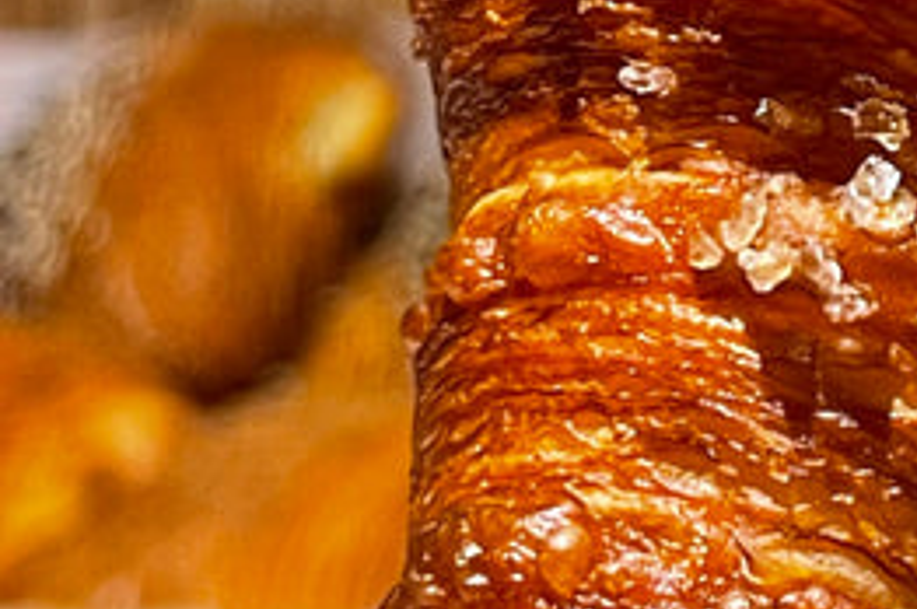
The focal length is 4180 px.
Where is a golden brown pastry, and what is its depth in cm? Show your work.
Location: (229, 201)
Endpoints: (127, 362), (337, 33)
Span in pixels = √((337 - 127)² + (362 - 33)²) = 390 px
Physical span ≈ 5.1 cm
Distance = focal length × physical span / span in pixels = 4180 × 5.1 / 390 = 54.7 cm
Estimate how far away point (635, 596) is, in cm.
25.9
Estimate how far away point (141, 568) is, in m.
0.451
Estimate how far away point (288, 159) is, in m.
0.545
